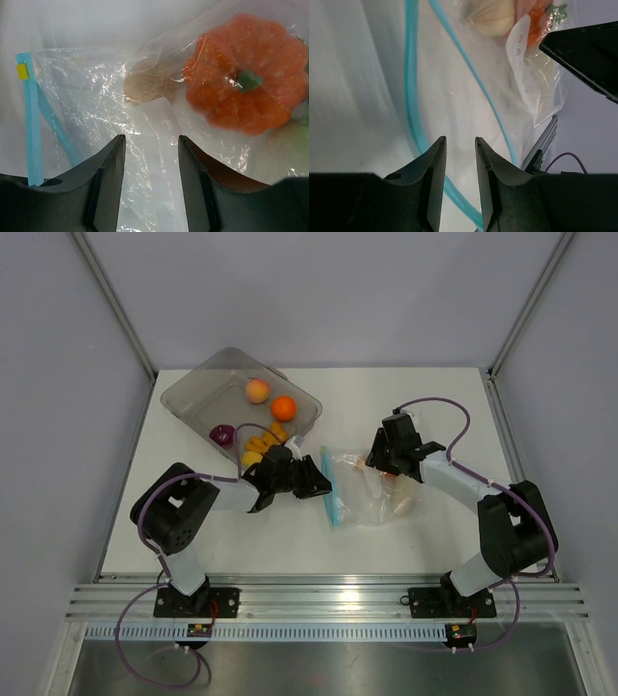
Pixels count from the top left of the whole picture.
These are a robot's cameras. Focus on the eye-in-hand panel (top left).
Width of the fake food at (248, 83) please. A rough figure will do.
0.07 metres.
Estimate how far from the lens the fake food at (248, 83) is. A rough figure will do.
0.13 metres.
